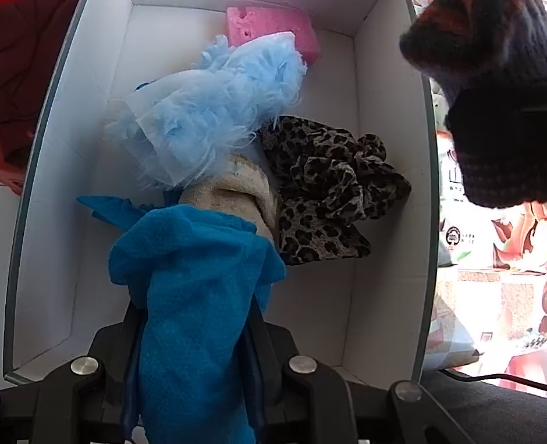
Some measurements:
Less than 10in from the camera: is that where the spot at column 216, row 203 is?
Yes.
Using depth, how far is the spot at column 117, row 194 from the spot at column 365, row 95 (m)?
0.205m.
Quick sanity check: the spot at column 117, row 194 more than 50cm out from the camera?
No.
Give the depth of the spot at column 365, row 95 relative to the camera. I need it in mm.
269mm.
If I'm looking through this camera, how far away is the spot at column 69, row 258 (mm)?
198mm.
